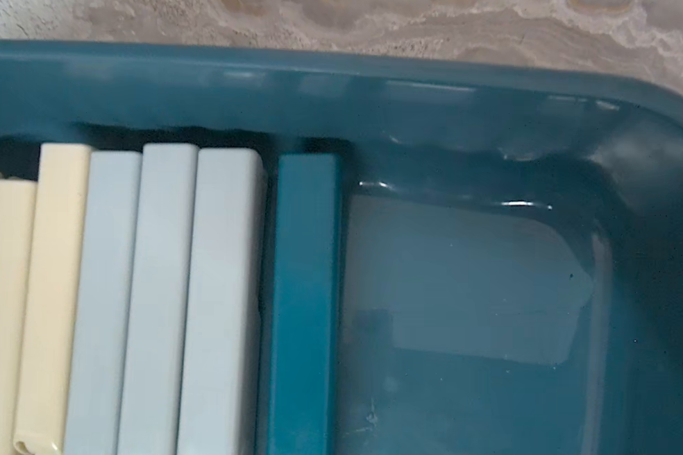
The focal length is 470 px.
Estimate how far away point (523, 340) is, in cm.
20.4
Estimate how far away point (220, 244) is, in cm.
19.8
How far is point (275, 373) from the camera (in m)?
0.19
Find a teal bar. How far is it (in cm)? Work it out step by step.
Pixel: (305, 306)
Endpoints: (272, 330), (337, 332)
Size in the image = √((337 - 272)² + (332 - 330)²) = 65 px
Real size ≈ 2.7 cm
Distance = focal length · real size / size in the image = 470 · 2.7 / 65 = 19.5 cm
